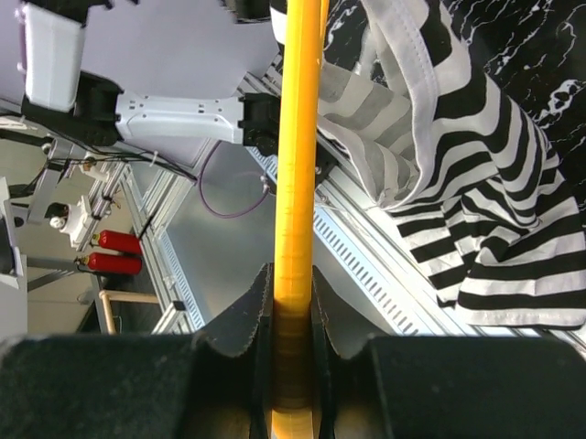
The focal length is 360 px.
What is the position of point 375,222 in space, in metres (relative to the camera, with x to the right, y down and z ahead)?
(0.122, -0.001, 0.555)

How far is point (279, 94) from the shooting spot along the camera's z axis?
0.799 metres

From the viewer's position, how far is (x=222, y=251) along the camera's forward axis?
0.799 meters

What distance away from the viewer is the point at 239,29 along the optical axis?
805 millimetres

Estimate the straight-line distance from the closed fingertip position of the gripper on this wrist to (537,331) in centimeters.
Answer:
37.7

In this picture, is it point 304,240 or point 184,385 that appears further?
point 304,240

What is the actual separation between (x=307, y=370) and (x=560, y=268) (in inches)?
15.91

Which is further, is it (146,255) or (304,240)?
(146,255)

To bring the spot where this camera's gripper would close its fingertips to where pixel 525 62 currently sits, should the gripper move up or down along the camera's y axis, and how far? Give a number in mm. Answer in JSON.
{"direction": "up", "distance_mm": 227}

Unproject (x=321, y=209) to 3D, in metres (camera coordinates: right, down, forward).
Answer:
(0.044, -0.024, 0.631)

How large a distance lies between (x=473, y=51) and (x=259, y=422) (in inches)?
22.86

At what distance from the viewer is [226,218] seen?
0.814m

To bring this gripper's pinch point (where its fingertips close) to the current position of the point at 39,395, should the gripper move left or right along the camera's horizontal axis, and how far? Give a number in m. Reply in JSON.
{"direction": "left", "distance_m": 0.020}

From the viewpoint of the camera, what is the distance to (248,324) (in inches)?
3.29

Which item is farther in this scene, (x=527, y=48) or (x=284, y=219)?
(x=527, y=48)

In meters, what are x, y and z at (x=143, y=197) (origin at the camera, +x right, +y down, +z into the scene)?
(-0.486, -0.084, 1.133)

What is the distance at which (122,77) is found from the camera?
0.751m

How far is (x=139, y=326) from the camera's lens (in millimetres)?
2491

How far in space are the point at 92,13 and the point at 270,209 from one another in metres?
0.491

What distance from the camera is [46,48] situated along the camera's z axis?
39.9cm

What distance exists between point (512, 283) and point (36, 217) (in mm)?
926

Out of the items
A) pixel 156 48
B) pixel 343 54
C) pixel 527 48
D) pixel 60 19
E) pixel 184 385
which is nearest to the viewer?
pixel 184 385

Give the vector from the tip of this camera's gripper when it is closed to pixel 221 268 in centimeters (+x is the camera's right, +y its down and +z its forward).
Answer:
(-16.5, 8.0, 64.2)

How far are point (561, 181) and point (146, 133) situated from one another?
0.566 m

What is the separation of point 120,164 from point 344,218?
1.008 m

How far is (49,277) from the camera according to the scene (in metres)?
2.667

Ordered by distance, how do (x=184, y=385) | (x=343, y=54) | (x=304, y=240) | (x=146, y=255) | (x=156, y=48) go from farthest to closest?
(x=146, y=255) > (x=156, y=48) > (x=343, y=54) > (x=304, y=240) > (x=184, y=385)
